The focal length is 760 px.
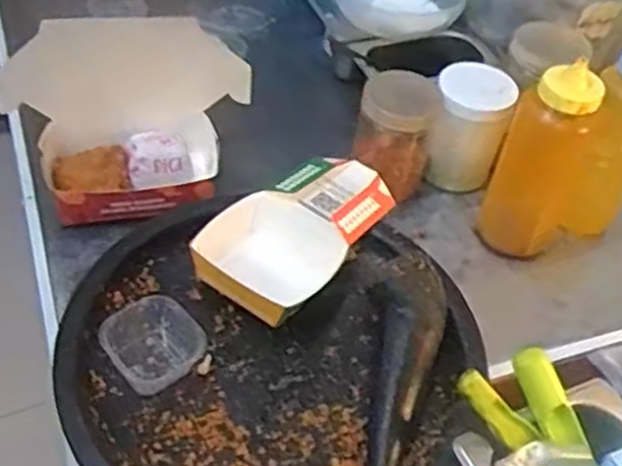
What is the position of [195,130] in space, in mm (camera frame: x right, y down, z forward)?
(-135, -120, 891)

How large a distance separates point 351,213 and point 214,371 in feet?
0.691

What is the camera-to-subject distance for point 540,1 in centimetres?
91.5

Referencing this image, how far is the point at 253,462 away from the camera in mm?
611

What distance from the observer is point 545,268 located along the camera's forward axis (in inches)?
34.05

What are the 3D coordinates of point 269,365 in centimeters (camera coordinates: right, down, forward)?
(-3.7, 11.8, 67.5)

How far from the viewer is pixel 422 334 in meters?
0.673

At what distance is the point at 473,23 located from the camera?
0.958 m

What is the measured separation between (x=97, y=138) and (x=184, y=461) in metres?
0.389

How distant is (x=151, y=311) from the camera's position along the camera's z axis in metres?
0.661

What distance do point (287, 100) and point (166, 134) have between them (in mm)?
232

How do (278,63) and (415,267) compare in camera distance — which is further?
(278,63)

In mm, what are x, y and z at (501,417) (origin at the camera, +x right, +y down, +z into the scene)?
(149, 145, 601)

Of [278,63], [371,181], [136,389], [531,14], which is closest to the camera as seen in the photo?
[136,389]

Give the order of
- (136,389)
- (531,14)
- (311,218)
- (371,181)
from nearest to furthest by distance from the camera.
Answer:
(136,389), (311,218), (371,181), (531,14)

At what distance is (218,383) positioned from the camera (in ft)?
2.148

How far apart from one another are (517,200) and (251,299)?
329mm

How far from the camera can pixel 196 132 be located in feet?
2.931

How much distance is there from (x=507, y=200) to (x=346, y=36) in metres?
0.302

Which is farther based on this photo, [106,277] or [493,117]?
[493,117]

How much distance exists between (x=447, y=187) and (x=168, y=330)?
407 millimetres

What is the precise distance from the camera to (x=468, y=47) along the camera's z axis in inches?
37.83
